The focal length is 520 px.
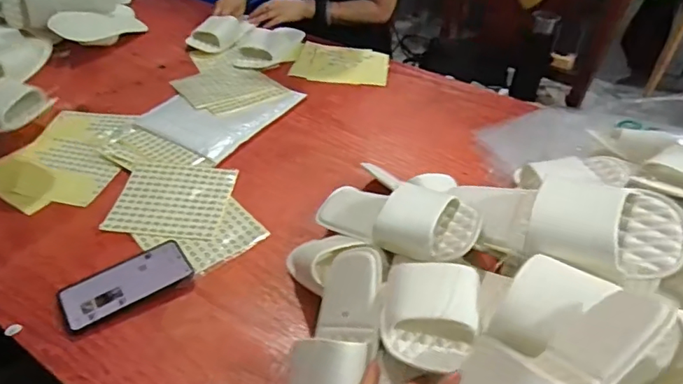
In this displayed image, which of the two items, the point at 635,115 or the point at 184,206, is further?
the point at 635,115

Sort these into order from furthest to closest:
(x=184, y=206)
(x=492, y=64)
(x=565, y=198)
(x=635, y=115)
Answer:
(x=492, y=64)
(x=635, y=115)
(x=184, y=206)
(x=565, y=198)

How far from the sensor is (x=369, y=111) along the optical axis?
39.85 inches

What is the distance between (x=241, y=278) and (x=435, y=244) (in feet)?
0.859

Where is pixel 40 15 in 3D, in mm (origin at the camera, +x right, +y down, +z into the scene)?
(-670, -393, 1126)

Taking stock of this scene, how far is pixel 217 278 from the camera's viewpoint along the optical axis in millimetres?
686

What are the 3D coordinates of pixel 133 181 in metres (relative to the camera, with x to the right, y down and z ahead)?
(-0.335, -0.017, 0.818)

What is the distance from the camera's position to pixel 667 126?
37.98 inches

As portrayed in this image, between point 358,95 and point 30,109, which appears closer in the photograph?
point 30,109

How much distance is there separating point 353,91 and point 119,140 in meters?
0.461

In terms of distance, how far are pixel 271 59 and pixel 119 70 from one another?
0.314 meters

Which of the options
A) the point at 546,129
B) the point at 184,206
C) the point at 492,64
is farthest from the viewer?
the point at 492,64

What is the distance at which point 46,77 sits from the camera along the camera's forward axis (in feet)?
2.906

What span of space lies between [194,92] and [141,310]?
1.701 ft

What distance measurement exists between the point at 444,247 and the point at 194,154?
18.66 inches

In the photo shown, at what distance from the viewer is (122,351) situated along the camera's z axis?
1.943 feet

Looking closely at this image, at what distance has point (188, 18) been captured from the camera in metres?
1.286

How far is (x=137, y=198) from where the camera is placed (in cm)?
78.8

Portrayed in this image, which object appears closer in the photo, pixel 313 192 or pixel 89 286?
pixel 89 286

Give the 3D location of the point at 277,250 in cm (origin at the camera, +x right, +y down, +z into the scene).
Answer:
(-9.2, 8.4, 73.7)

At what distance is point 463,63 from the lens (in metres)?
1.379

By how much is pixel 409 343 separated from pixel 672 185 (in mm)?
465

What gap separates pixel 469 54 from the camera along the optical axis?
137.2cm
